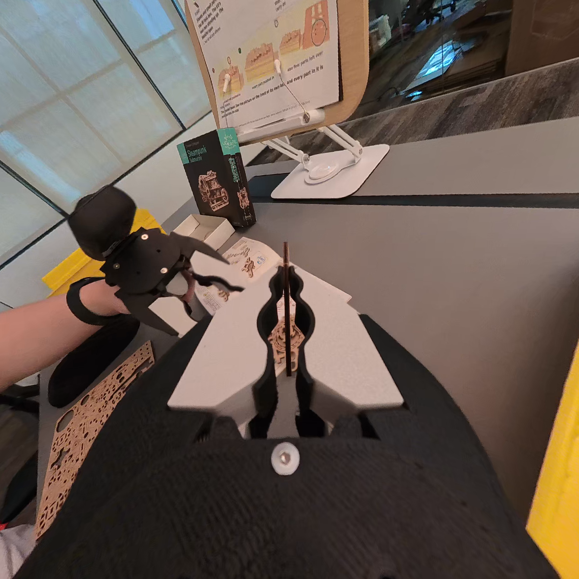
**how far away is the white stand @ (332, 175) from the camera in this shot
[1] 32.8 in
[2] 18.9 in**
2

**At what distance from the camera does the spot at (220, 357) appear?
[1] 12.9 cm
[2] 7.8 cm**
2

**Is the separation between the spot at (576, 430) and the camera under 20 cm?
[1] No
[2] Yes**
2

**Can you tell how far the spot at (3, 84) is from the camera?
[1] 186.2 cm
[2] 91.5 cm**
1

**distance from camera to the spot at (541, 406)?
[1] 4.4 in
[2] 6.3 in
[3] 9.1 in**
2

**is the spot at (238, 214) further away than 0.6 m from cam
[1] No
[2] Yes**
1

